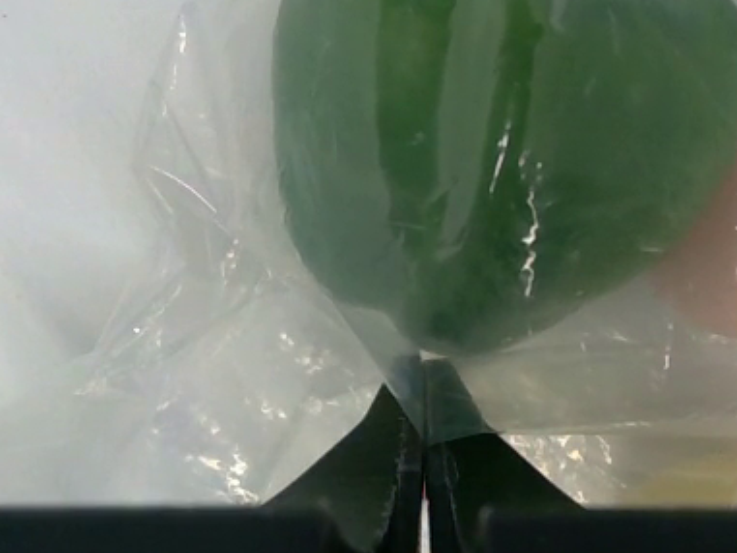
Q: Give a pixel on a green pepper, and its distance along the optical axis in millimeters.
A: (513, 99), 120 mm
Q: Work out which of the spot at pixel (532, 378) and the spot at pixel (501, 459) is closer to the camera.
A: The spot at pixel (501, 459).
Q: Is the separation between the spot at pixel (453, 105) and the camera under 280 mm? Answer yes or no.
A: Yes.
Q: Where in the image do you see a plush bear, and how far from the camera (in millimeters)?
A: Not in the image.
